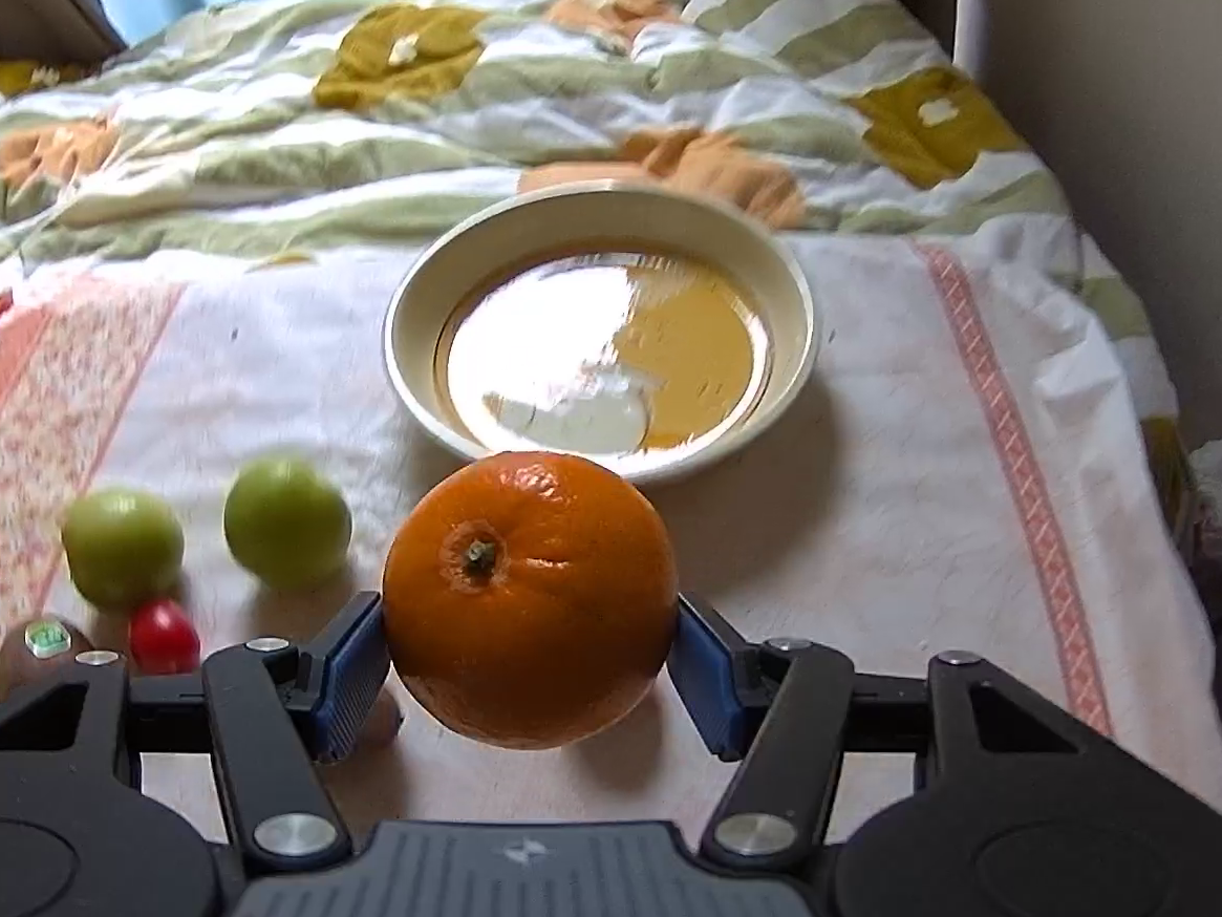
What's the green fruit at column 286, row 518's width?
5.4 centimetres
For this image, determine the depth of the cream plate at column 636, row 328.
38.1 centimetres
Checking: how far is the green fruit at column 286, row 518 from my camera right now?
29.0 centimetres
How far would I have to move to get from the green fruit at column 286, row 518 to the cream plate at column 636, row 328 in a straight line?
19.1 centimetres
